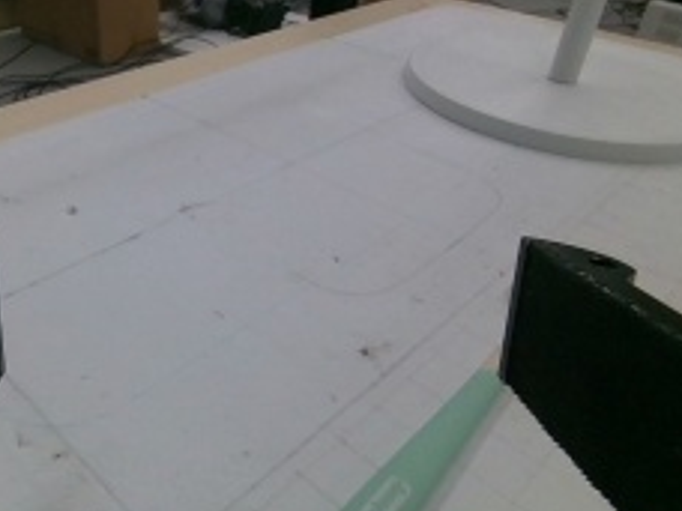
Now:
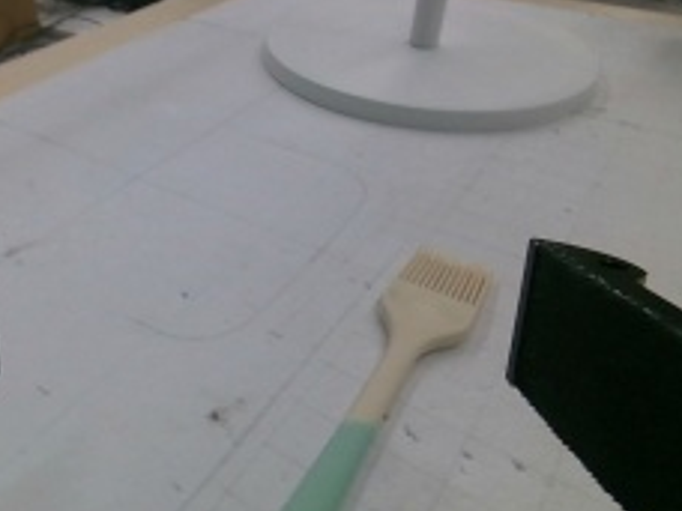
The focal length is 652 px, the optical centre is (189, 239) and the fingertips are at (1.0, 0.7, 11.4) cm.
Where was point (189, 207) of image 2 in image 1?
[338, 193]
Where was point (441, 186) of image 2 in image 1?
[574, 203]
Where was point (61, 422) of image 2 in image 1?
[234, 339]
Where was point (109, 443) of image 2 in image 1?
[275, 359]
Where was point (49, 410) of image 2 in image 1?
[224, 329]
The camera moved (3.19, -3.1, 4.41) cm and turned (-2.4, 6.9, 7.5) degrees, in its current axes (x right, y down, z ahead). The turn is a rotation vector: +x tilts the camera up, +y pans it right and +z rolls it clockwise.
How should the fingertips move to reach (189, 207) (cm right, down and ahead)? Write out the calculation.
Match in image 1: (338, 193)
Lens distortion: small
With the camera's turn undone = (338, 193) rotated by (2.4, -6.9, -7.5) degrees = (249, 153)
Disparity in x = 249 − 189 = 60 px
Pixels from centre = 249 − 189 = 60 px
Depth = (focal length × move right − pixels from centre × move ahead) ÷ disparity = (652 × 3.19 − 60 × 4.41) ÷ 60 = (2079.88 − 264.6) ÷ 60 = 1815.28 ÷ 60 = 30.3 cm
Right of the camera = (x − centre x) × depth ÷ focal length = (189 − 189) × 30.3 ÷ 652 = 0.0 cm
Down from the camera = (y − centre y) × depth ÷ focal length = (207 − 239) × 30.3 ÷ 652 = -1.5 cm
Offset = (right, down, depth) − fingertips = (0.0, -1.5, 30.3) − (1.0, 0.7, 11.4) = (-1.0, -2.2, 18.9) cm
Would the fingertips close on that exact spot? no
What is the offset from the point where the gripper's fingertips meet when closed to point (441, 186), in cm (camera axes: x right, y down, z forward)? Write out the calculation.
Match in image 1: (574, 203)
Lens distortion: small
With the camera's turn undone = (574, 203) rotated by (2.4, -6.9, -7.5) degrees = (467, 136)
Disparity in y = 136 − 186 = -50 px
Pixels from centre = 136 − 239 = -103 px
Depth = (focal length × move down − pixels from centre × move ahead) ÷ disparity = (652 × (-3.1) − (-103) × 4.41) ÷ (-50) = (-2021.2 − (-454.23)) ÷ (-50) = -1566.97 ÷ (-50) = 31.3 cm
Right of the camera = (x − centre x) × depth ÷ focal length = (441 − 189) × 31.3 ÷ 652 = 12.1 cm
Down from the camera = (y − centre y) × depth ÷ focal length = (186 − 239) × 31.3 ÷ 652 = -2.5 cm
Offset = (right, down, depth) − fingertips = (12.1, -2.5, 31.3) − (1.0, 0.7, 11.4) = (11.1, -3.2, 19.9) cm
Would the fingertips close on that exact spot? no
